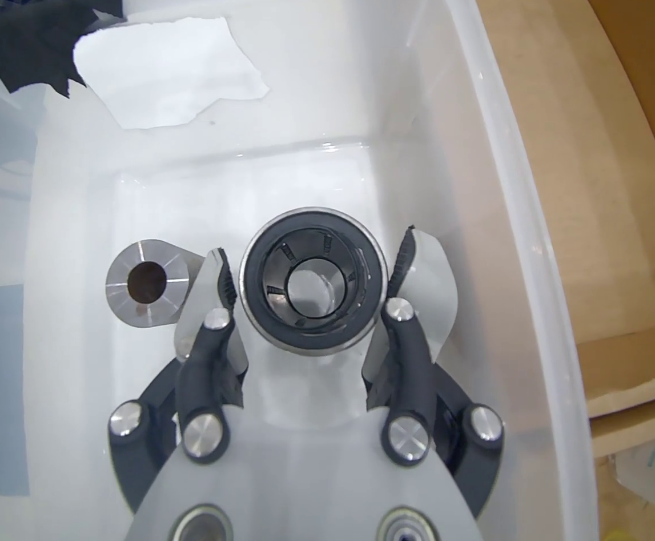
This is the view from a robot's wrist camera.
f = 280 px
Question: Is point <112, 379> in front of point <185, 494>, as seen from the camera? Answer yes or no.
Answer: No.

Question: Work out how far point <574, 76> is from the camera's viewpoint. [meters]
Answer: 0.180

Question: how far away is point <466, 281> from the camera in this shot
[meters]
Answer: 0.094

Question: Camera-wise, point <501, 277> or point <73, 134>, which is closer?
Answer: point <501, 277>

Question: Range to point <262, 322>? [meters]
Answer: 0.093

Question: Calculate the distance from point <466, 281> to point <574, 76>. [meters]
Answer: 0.219

